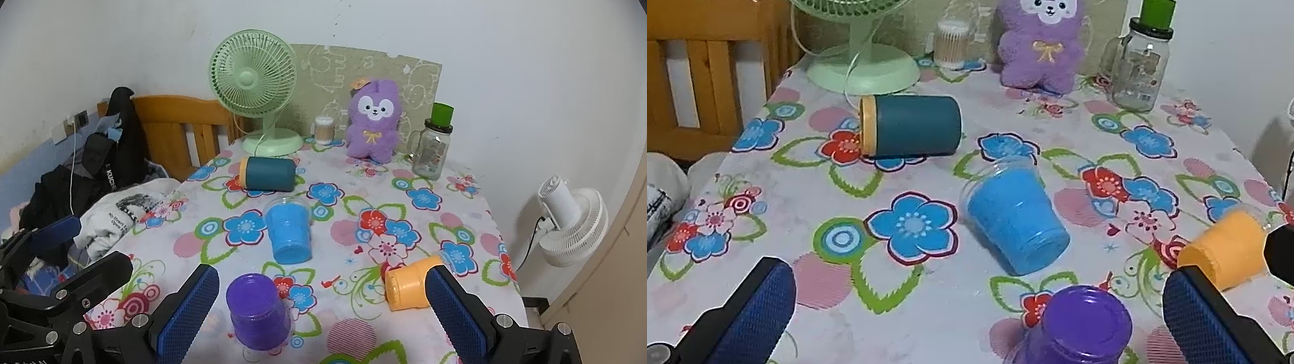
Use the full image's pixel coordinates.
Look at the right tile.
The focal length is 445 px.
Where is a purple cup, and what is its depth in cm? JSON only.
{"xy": [1072, 353], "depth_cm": 21.2}
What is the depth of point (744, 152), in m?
0.453
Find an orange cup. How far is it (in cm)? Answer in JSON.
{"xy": [1226, 250], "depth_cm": 32.9}
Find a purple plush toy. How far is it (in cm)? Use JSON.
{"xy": [1043, 25], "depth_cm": 65.7}
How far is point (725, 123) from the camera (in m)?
0.767
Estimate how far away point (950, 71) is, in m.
0.727
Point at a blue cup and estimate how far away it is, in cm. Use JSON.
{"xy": [1017, 221], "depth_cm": 34.7}
